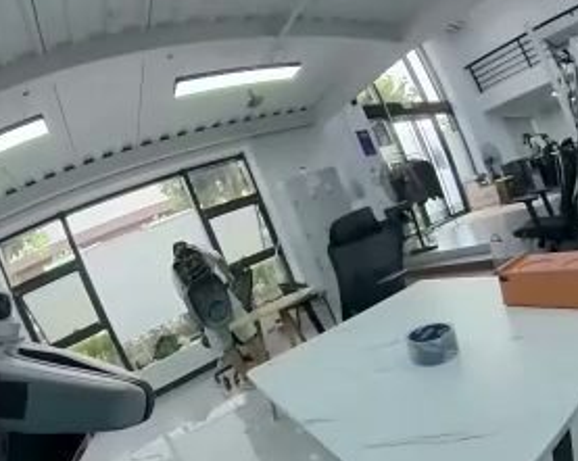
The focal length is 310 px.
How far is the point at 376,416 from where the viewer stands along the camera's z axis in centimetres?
39.6

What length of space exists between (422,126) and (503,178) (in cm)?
206.4

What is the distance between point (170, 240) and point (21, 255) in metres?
1.882

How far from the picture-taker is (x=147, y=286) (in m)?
3.663

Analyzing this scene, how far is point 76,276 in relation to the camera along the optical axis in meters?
3.340

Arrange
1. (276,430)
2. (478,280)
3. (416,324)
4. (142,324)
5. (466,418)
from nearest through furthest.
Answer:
(466,418) < (416,324) < (478,280) < (276,430) < (142,324)

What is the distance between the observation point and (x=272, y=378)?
0.684m

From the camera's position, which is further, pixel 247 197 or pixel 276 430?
pixel 247 197

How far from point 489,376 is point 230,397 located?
8.229 feet

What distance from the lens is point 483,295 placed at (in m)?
0.725

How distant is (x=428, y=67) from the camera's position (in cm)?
673.3

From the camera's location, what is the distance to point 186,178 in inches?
166.59

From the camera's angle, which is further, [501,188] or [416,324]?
[501,188]

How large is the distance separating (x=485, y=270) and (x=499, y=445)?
3.259 metres

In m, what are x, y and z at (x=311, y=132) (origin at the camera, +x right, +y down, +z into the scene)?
(0.356, -1.510, 4.998)

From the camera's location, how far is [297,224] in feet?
13.326

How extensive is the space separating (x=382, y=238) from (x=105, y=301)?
3.288 meters

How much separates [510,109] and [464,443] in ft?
29.251

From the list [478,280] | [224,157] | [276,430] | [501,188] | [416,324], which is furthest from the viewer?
[501,188]

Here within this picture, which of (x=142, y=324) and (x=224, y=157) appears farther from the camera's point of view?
(x=224, y=157)

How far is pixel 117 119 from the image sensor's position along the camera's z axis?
2.998m

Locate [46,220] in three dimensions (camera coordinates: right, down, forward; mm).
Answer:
(-2936, -292, 3331)

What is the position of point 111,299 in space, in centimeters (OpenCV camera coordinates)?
(-217.0, 75.3, 343.9)
